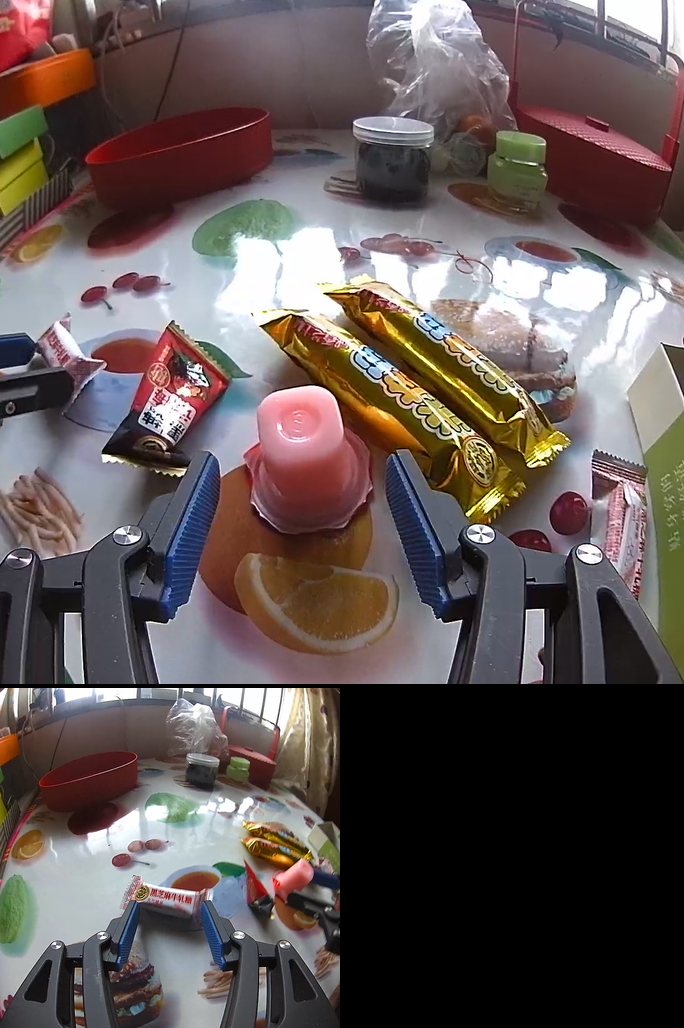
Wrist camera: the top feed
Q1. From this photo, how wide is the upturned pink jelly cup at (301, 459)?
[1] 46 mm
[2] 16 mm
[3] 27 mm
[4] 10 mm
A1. [1]

